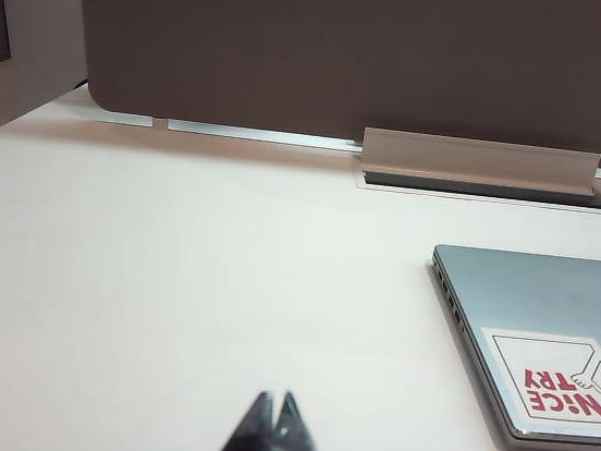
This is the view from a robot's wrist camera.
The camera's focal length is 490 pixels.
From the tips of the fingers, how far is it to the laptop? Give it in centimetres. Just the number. 36.6
